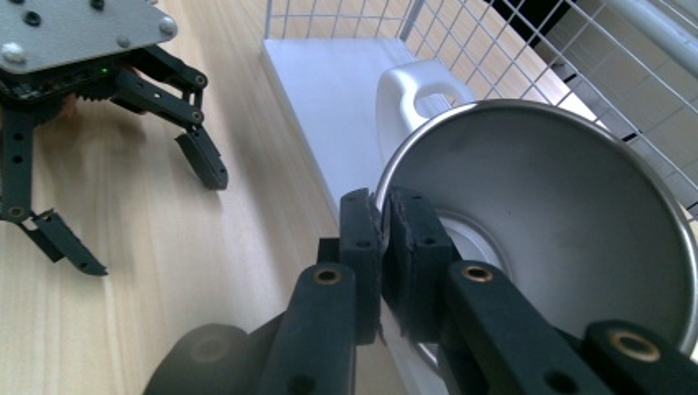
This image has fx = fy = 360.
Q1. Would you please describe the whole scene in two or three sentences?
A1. The camera looks down past black gripper fingers that are pinching the rim of a grey metal cup with a white handle. The cup is by a flat white surface next to a white wire grid. On the left, a second gripper with black fingers and a grey plate is over a light wood-grain surface.

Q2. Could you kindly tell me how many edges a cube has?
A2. A cube has twelve edges.

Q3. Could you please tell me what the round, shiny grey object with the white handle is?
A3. A metal cup.

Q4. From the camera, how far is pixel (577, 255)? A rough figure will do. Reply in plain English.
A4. 14 centimeters.

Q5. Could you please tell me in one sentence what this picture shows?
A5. A black robotic gripper is holding the rim of a metal cup with a white handle, with another gripper visible nearby above a wooden surface.

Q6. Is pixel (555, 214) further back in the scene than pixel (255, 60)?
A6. no

